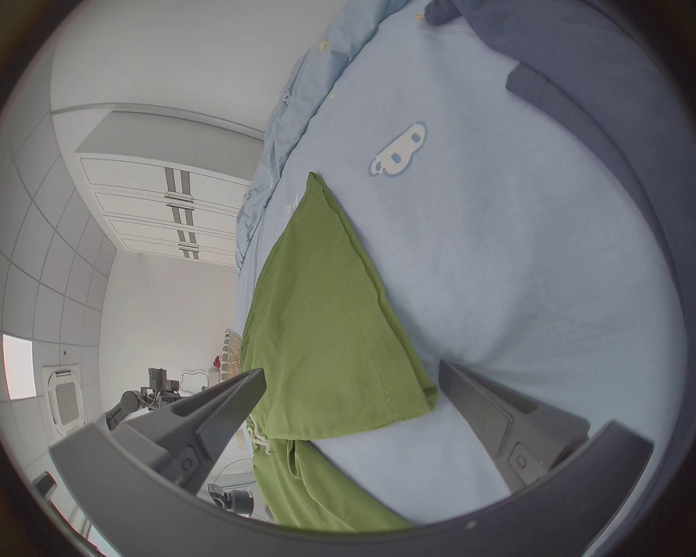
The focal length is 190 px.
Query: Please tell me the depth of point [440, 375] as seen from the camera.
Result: It's roughly 7.2 centimetres from the lens.
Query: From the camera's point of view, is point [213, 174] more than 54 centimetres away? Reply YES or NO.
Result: YES
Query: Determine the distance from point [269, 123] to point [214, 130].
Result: Approximately 105.5 centimetres.
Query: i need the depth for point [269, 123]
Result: The depth is 52.8 centimetres.
